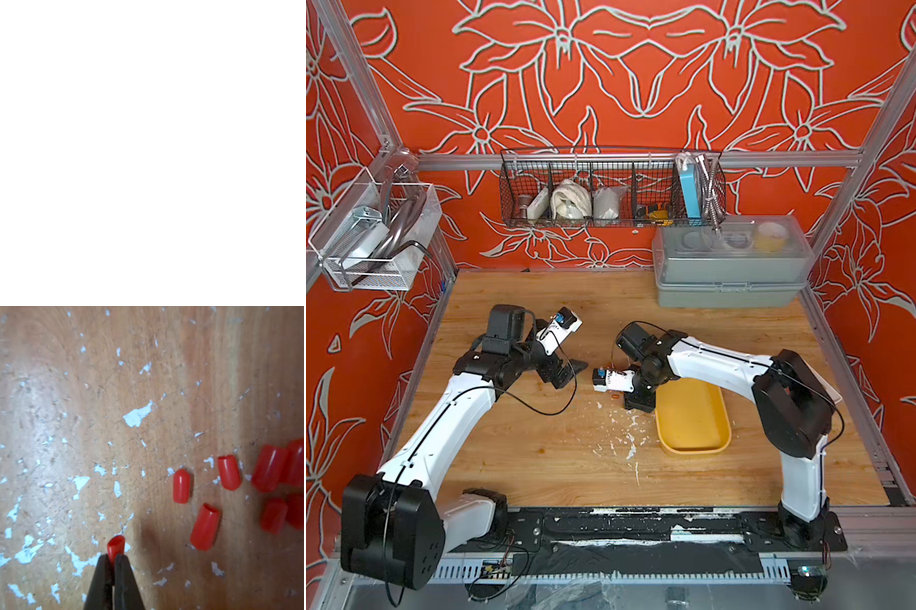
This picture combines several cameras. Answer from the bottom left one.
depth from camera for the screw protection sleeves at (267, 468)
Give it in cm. 11.8
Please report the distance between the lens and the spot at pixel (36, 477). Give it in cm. 11.6
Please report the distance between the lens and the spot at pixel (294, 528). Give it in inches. 5.1
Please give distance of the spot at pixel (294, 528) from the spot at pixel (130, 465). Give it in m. 0.102
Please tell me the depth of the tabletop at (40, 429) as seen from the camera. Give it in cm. 11.3
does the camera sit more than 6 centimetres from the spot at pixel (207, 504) yes
